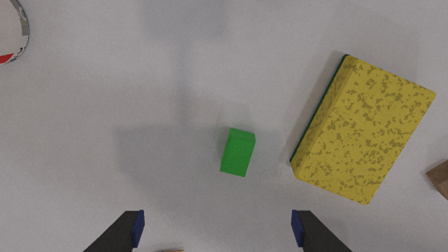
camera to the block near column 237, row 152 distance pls 11.8 inches
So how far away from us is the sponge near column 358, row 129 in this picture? 11.0 inches
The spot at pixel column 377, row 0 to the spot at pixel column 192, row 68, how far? 6.2 inches
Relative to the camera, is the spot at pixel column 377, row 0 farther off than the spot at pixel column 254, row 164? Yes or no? no
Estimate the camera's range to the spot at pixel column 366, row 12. 11.1 inches
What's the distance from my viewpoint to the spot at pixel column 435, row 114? 12.1 inches
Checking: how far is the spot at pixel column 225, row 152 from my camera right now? 11.9 inches
